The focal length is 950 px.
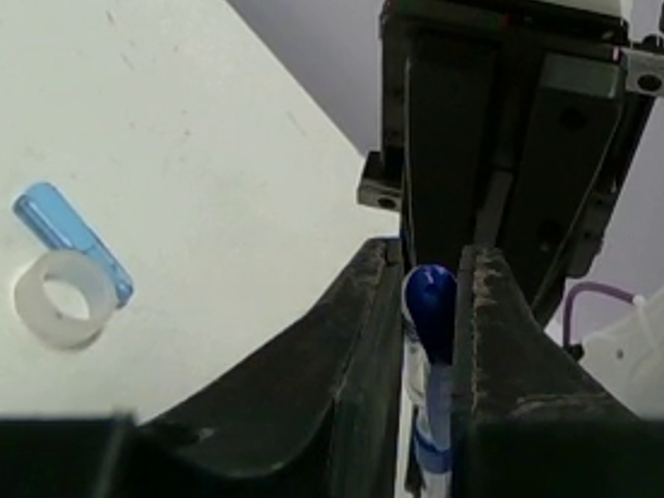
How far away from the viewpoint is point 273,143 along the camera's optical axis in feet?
2.64

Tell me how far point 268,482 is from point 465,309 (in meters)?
0.06

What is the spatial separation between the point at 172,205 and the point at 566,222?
46.3cm

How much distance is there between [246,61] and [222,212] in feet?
0.66

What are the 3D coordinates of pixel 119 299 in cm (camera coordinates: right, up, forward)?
(-12.3, -2.8, 58.2)

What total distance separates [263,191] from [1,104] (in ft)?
0.70

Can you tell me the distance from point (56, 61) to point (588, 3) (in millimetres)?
516

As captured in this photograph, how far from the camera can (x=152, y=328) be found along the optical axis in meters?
0.59

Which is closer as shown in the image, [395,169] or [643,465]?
[643,465]

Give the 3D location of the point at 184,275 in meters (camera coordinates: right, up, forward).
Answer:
(-0.094, -0.016, 0.639)

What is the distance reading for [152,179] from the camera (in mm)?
672

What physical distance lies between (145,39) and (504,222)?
569 millimetres

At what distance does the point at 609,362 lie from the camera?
0.63 m

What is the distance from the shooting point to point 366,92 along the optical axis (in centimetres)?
93.2

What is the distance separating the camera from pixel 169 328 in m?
0.60

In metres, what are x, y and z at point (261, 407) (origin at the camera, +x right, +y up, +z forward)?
(-0.006, -0.014, 0.086)

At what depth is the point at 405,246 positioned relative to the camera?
0.855 feet

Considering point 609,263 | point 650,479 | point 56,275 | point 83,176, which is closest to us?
point 650,479

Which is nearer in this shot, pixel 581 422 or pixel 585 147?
pixel 581 422

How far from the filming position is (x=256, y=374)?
3.75 inches

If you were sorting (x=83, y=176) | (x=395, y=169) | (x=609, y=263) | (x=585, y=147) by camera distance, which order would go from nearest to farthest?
(x=585, y=147), (x=395, y=169), (x=83, y=176), (x=609, y=263)

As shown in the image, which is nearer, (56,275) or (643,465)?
(643,465)

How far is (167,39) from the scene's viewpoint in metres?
0.78
